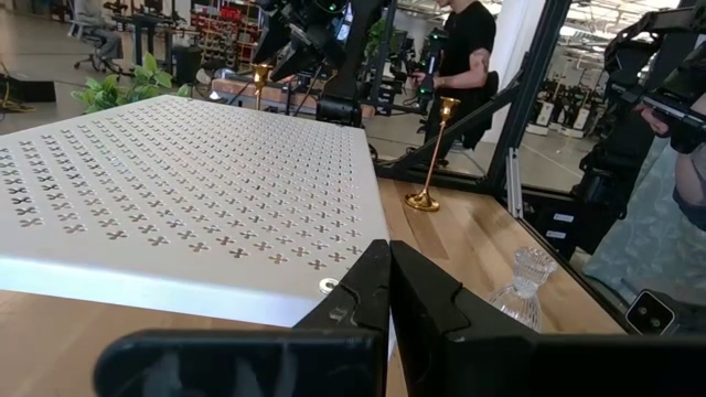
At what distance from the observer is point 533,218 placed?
768 mm

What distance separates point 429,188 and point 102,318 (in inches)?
22.38

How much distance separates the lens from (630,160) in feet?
2.382

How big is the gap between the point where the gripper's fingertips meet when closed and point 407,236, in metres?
0.418

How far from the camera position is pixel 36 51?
10.742 feet

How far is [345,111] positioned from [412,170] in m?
0.177

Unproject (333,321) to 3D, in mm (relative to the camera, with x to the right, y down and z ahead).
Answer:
(-4, 21, 61)

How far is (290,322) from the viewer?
0.124 m

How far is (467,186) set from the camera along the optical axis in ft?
2.410

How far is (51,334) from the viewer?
251 millimetres

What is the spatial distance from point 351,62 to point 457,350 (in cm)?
68.4

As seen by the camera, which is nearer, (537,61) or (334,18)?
(334,18)

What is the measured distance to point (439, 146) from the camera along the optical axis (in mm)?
640

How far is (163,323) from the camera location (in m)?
0.281

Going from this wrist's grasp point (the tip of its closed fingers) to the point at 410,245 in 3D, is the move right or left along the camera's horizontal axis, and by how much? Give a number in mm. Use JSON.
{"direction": "right", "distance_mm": 67}

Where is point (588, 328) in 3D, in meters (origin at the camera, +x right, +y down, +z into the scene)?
(0.257, 0.139, 0.390)

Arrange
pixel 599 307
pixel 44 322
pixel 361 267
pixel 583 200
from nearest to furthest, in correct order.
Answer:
1. pixel 361 267
2. pixel 44 322
3. pixel 599 307
4. pixel 583 200

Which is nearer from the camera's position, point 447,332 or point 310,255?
point 447,332

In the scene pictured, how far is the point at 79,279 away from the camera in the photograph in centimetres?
10.8

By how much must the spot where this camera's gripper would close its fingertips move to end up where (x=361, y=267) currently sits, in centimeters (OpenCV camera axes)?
(-0.9, -0.3, -2.3)

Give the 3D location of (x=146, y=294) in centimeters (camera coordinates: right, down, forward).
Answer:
(-6.7, 3.0, 11.4)

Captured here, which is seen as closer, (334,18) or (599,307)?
(599,307)

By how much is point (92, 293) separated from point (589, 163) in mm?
878

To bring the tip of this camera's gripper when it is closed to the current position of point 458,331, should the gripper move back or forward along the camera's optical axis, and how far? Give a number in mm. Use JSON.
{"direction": "back", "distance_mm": 52}

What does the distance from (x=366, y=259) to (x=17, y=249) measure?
109 mm

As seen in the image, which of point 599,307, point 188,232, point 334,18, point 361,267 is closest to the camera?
point 361,267

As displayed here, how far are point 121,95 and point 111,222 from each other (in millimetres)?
417
